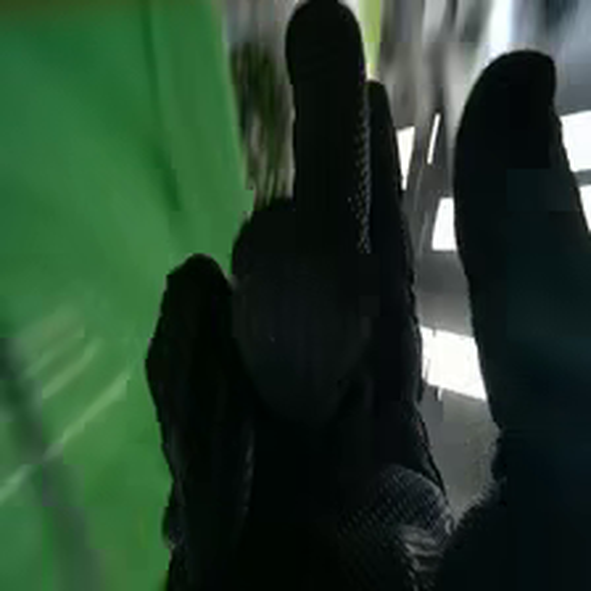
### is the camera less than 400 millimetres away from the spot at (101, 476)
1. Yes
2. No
2.

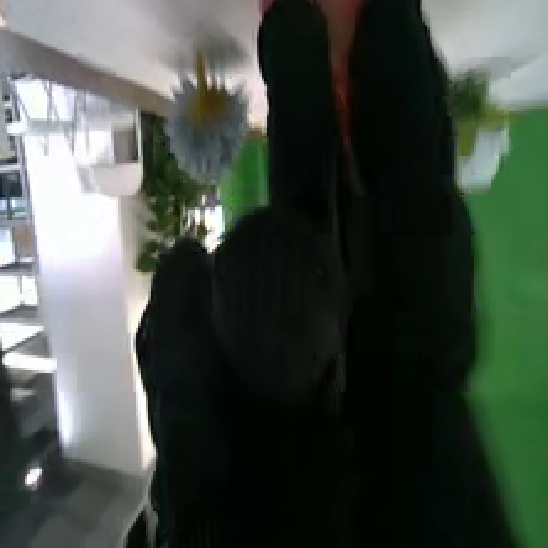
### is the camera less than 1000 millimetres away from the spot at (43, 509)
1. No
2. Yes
1.

